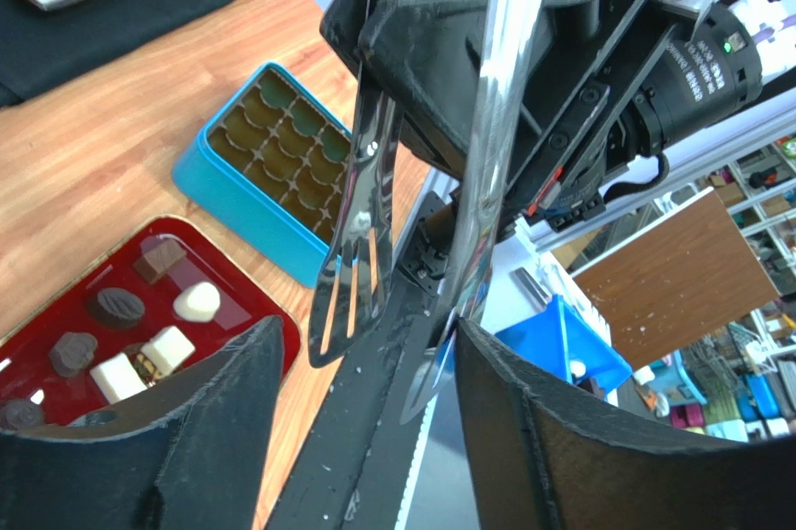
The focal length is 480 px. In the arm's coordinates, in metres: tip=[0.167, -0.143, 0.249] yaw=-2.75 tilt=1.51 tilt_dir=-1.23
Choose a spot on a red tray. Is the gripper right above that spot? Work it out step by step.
Red tray: at (10, 372)
Going straight down, the gripper lands at: (328, 351)
Gap right in the image ≈ -0.073 m
Gap up in the image ≈ 0.041 m, after correcting for the viewing angle (in raw pixels, the point is below the landing spot)
Image right, in the arm's axes = (cos(yaw), sin(yaw)) = (cos(-2.75), sin(-2.75)) = (-0.924, -0.382)
Image up, in the arm's axes = (-sin(yaw), cos(yaw)) = (0.382, -0.924)
Move = gap right × image right + gap up × image up = -0.073 × (-0.924, -0.382) + 0.041 × (0.382, -0.924) = (0.083, -0.010) m
Goal = tip + move = (0.167, -0.143) + (0.083, -0.010) = (0.250, -0.153) m
Distance to move = √(0.083² + (-0.010)²) = 0.084 m
Lined up (within 0.02 m)? 0.084 ≥ 0.02, so no
